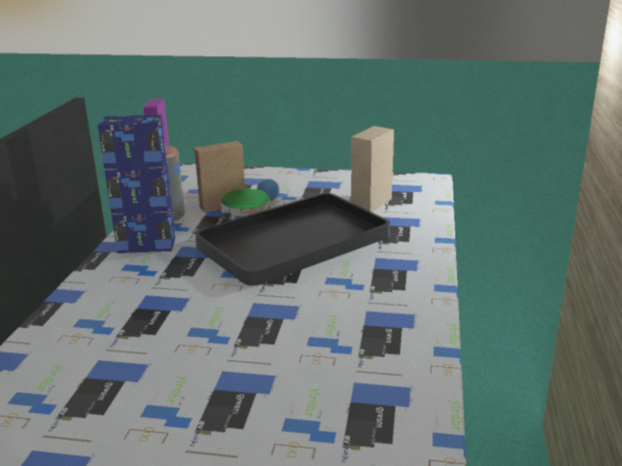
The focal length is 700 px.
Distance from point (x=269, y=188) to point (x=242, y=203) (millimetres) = 86
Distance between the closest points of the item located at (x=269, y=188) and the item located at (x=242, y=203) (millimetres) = 10
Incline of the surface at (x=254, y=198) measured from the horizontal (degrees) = 1
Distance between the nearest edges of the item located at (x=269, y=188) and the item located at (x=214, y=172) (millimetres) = 23
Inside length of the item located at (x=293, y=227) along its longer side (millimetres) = 267
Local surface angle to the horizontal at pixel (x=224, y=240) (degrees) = 1
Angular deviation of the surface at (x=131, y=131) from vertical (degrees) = 0
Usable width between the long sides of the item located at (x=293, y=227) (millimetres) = 166
